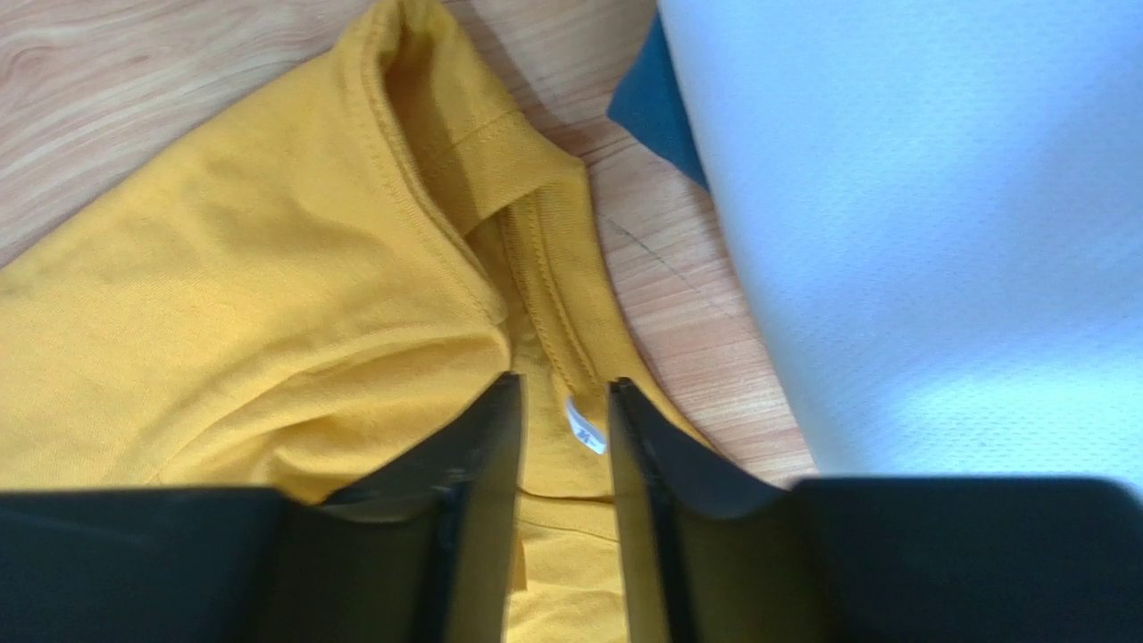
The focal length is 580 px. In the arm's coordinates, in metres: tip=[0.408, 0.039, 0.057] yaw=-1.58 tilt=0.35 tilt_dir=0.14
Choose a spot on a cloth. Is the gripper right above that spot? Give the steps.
Cloth: at (271, 311)
Going straight down, the gripper lands at: (568, 319)
Gap right in the image: about -0.092 m
Gap up in the image: about 0.003 m
Image right, in the arm's axes = (cos(yaw), sin(yaw)) = (cos(-1.58), sin(-1.58)) = (-0.009, -1.000)
Image up, in the arm's axes = (-sin(yaw), cos(yaw)) = (1.000, -0.009)
Move = gap right * image right + gap up * image up = -0.092 * (-0.009, -1.000) + 0.003 * (1.000, -0.009) = (0.004, 0.092) m
Goal = tip + move = (0.408, 0.039) + (0.004, 0.092) = (0.412, 0.131) m
Length of the move = sqrt(0.004^2 + 0.092^2) = 0.092 m
Lined up (within 0.02 m)? 0.092 >= 0.02, so no
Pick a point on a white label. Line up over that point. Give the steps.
White label: at (589, 434)
Going straight down, the gripper lands at: (568, 319)
Gap right in the image: about 0.007 m
Gap up in the image: about -0.043 m
Image right, in the arm's axes = (cos(yaw), sin(yaw)) = (cos(-1.58), sin(-1.58)) = (-0.009, -1.000)
Image up, in the arm's axes = (-sin(yaw), cos(yaw)) = (1.000, -0.009)
Move = gap right * image right + gap up * image up = 0.007 * (-0.009, -1.000) + (-0.043) * (1.000, -0.009) = (-0.043, -0.007) m
Goal = tip + move = (0.408, 0.039) + (-0.043, -0.007) = (0.365, 0.032) m
Length of the move = sqrt((-0.043)^2 + (-0.007)^2) = 0.044 m
Lined up before the move (within 0.02 m)? 0.044 >= 0.02, so no
